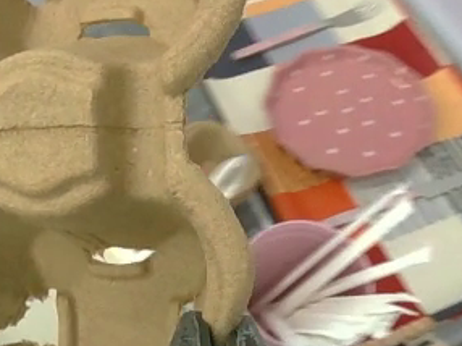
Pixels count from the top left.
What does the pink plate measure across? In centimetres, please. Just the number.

19.3

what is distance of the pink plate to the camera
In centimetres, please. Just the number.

74.1

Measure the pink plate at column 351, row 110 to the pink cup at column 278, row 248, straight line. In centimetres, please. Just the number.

29.5

